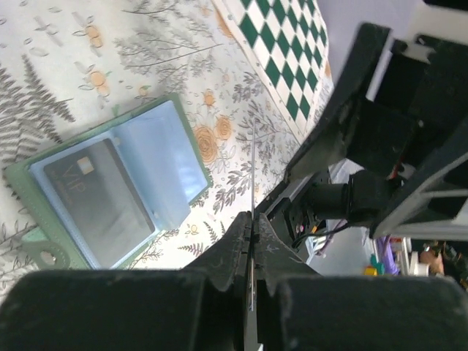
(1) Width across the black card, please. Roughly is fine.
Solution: 5 cm
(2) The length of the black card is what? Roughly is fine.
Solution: 9 cm
